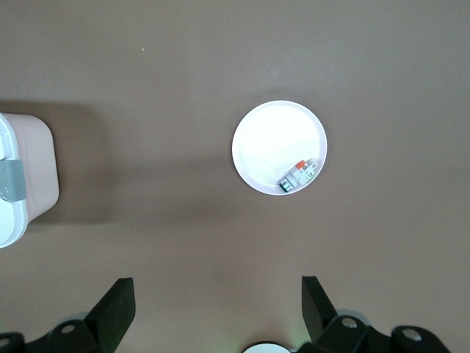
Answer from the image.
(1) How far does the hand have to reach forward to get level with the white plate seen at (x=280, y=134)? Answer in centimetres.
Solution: 41.2
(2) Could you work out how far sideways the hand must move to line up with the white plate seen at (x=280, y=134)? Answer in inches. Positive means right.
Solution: +4.0
